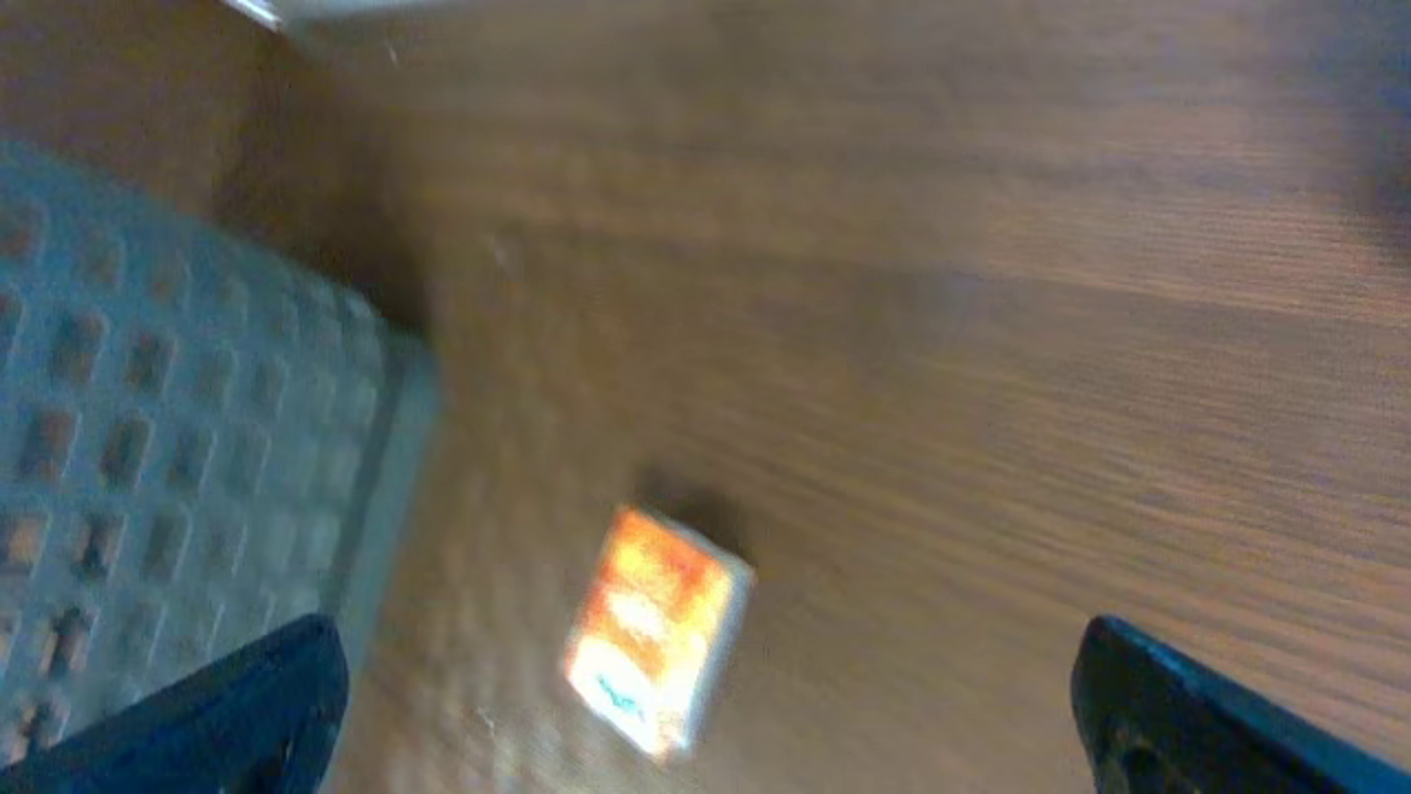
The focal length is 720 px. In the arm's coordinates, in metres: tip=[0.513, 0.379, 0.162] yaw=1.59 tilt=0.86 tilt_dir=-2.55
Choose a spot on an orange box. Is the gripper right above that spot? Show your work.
Orange box: at (658, 629)
Spot straight below the gripper: (978, 616)
Gap right in the image ~ -0.107 m
Gap up in the image ~ -0.007 m
Image right, in the arm's axes = (cos(yaw), sin(yaw)) = (cos(1.59), sin(1.59)) = (-0.019, 1.000)
Image up, in the arm's axes = (-sin(yaw), cos(yaw)) = (-1.000, -0.019)
Move = gap right * image right + gap up * image up = -0.107 * (-0.019, 1.000) + (-0.007) * (-1.000, -0.019) = (0.009, -0.107) m
Goal = tip + move = (0.513, 0.379) + (0.009, -0.107) = (0.522, 0.272) m
Distance to move = sqrt(0.009**2 + (-0.107)**2) = 0.107 m
Lined up (within 0.02 m)? 0.107 >= 0.02, so no
